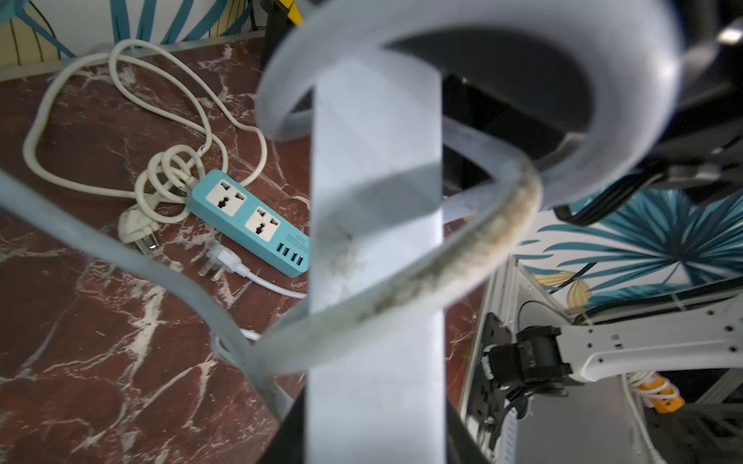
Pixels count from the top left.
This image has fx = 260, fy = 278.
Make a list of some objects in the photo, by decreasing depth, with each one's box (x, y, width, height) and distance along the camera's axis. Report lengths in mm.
- orange power strip: [636, 374, 49, 39]; 654 mm
- blue power strip: [187, 170, 122, 108]; 305 mm
- white power plug: [199, 243, 107, 56]; 303 mm
- white power plug: [118, 194, 42, 61]; 272 mm

